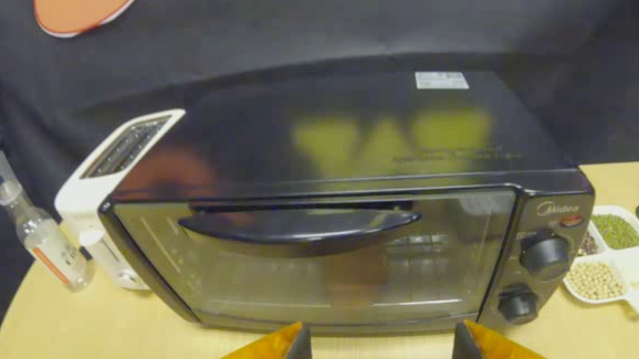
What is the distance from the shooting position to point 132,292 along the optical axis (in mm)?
390

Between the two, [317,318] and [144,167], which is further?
[317,318]

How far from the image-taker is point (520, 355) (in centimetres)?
9.8

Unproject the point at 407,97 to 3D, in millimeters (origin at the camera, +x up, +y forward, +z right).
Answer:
(80, 286, 72)

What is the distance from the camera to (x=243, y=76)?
514 millimetres

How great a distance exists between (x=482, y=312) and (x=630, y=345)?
0.587ft

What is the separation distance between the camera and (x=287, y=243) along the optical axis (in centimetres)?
16.6

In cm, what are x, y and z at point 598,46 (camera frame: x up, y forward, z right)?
(26.8, 41.6, 44.8)

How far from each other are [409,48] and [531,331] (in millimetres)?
446

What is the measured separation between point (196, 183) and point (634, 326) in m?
0.422

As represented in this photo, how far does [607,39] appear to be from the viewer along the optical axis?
403 mm

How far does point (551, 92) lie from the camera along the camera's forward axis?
479 mm

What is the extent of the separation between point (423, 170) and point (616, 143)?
603mm

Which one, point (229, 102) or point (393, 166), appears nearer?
point (393, 166)

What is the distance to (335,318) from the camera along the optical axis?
10.99 inches

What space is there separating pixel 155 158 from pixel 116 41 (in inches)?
15.64

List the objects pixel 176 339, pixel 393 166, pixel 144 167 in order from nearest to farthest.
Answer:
1. pixel 393 166
2. pixel 144 167
3. pixel 176 339

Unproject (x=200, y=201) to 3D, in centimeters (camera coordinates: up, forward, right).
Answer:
(-1.4, 20.4, -7.1)

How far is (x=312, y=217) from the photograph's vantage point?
176 millimetres

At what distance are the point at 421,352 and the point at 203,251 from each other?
21.2 centimetres

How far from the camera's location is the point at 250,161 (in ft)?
0.749

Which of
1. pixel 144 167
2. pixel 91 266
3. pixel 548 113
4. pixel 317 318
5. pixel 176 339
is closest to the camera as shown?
pixel 144 167
